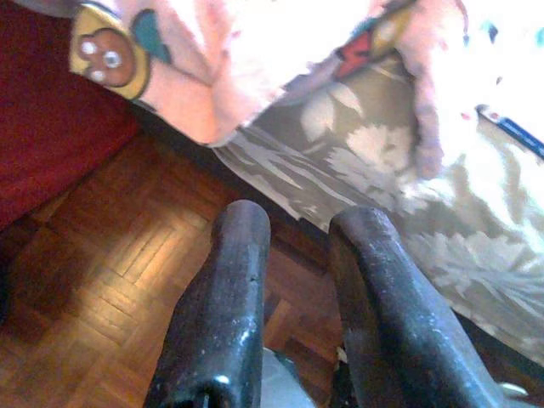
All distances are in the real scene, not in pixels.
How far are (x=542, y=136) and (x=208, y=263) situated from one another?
0.29m

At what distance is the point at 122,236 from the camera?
0.60 metres

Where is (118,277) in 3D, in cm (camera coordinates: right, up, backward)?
(-27.4, -12.4, -59.3)

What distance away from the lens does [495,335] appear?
0.48m

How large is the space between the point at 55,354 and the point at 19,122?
1.236 ft

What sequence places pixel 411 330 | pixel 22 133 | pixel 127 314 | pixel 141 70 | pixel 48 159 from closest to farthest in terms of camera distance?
pixel 411 330 → pixel 141 70 → pixel 22 133 → pixel 48 159 → pixel 127 314

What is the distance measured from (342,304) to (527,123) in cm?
25.4

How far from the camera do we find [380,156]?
267 mm

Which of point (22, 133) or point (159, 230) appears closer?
point (22, 133)

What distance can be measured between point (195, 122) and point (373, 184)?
156 mm

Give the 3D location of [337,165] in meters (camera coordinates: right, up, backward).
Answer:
(0.053, 0.036, -0.295)

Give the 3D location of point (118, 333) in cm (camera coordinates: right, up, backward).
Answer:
(-26.6, -21.5, -57.4)

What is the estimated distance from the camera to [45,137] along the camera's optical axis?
17.70 inches

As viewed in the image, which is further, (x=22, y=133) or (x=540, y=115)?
(x=22, y=133)

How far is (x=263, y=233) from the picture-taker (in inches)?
3.43

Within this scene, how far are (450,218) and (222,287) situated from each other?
0.27 metres

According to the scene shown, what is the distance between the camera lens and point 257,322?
6.0cm

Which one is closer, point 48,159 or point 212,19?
point 212,19

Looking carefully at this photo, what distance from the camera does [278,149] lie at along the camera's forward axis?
0.31m

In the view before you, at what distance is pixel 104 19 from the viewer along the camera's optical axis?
0.766ft

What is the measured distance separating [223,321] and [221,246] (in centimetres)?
2.1

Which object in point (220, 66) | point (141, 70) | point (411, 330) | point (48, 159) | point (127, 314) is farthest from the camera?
point (127, 314)

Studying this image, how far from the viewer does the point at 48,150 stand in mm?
471
